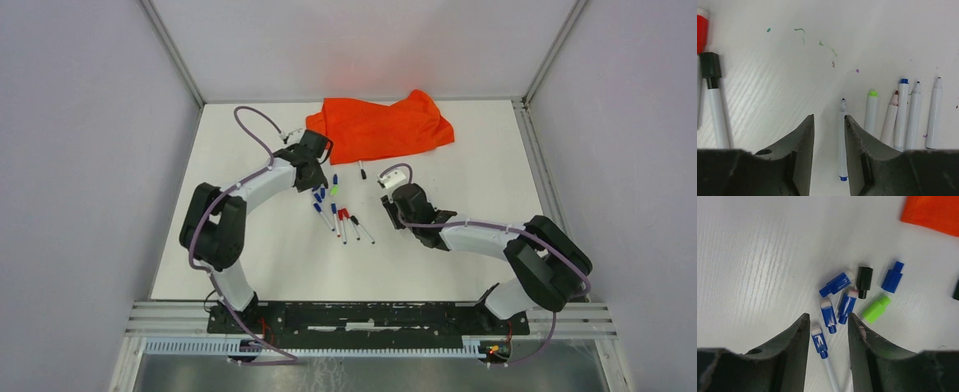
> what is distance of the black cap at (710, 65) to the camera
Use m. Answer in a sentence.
It's 0.161 m away.
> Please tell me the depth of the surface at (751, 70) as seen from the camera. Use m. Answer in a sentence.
It's roughly 0.175 m from the lens.
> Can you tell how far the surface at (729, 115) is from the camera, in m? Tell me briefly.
Depth: 0.173 m.
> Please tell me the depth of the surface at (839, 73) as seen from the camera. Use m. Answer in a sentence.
It's 0.186 m away.
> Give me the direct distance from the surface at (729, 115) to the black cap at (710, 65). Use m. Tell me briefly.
Close to 0.049 m.
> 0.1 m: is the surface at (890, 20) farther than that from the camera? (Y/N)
Y
